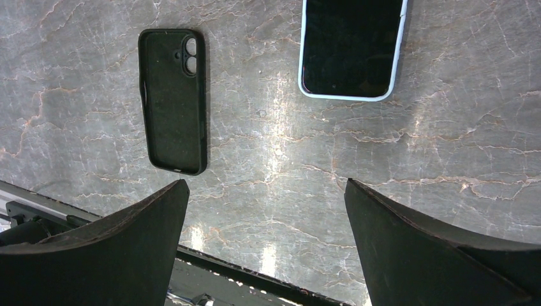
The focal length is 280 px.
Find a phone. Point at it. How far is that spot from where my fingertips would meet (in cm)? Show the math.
Where the fingertips would meet: pixel (265, 186), depth ≈ 14.9 cm
Phone: pixel (352, 30), depth ≈ 20.9 cm
Forward = object depth - fingertip depth = 20.9 - 14.9 = 6.0 cm
Right of the fingertips ≈ 6.6 cm
Down from the fingertips ≈ -11.2 cm
Distance = √(forward² + right² + down²) = √(6.0² + 6.6² + (-11.2)²) = 14.3 cm
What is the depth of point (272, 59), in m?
0.249
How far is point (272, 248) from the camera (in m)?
0.305
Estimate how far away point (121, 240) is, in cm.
8.3
